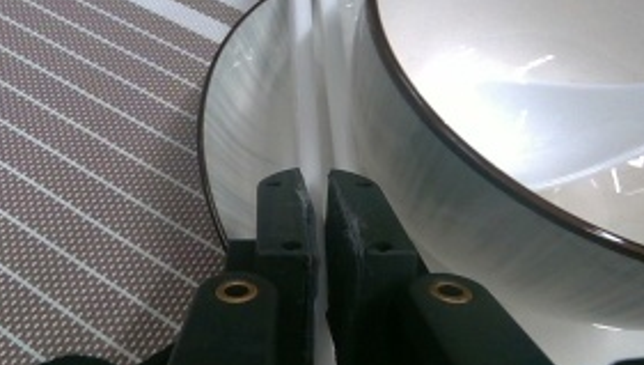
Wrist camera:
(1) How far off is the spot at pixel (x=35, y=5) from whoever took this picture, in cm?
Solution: 19.2 cm.
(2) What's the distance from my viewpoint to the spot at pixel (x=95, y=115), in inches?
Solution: 6.5 in.
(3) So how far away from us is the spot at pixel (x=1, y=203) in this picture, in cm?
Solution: 14.1 cm.
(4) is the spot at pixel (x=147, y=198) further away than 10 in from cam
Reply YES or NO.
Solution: NO.
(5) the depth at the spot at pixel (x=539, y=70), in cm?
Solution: 15.2 cm.
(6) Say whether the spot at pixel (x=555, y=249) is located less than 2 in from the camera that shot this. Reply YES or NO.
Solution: NO.
